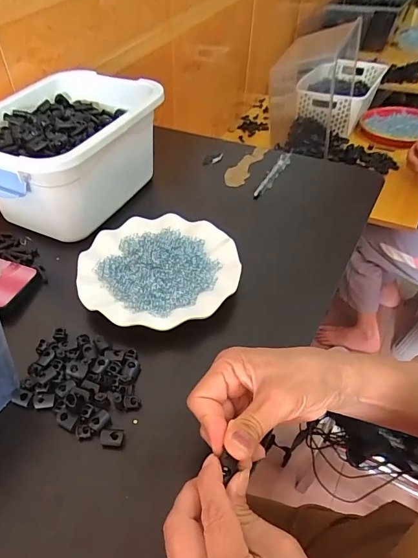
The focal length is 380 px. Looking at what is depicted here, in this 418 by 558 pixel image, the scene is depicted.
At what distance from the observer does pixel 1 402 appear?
327 mm

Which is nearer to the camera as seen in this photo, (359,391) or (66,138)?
(359,391)

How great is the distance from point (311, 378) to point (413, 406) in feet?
0.398

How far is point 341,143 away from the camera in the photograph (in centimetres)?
116.7

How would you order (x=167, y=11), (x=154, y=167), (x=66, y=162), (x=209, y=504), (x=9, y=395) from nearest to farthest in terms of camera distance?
(x=209, y=504) → (x=9, y=395) → (x=66, y=162) → (x=154, y=167) → (x=167, y=11)

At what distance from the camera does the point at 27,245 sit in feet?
1.642

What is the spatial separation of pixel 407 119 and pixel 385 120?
2.40 inches

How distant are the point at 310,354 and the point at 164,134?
1.801 feet

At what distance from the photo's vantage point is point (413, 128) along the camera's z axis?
121.7 centimetres

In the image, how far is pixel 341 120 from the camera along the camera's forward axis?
116.9 cm

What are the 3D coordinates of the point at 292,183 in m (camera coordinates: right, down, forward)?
(0.119, -0.132, 0.628)

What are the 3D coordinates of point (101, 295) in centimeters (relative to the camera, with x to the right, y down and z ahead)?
(-12.3, 2.2, 42.1)

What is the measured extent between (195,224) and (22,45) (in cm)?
35.4

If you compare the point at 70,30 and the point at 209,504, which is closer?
the point at 209,504

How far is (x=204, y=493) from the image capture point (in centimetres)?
20.9

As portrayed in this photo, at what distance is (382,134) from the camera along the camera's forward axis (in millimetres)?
1220

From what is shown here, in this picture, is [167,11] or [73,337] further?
[167,11]

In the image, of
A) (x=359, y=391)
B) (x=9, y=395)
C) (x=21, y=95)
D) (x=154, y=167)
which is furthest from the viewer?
(x=154, y=167)

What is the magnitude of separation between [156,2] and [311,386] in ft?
2.588

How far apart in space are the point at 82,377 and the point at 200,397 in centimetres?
14.2

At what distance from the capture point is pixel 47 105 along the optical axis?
57.3 centimetres

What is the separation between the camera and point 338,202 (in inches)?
24.65

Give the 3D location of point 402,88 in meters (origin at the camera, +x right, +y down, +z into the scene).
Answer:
(0.604, -0.583, 1.459)
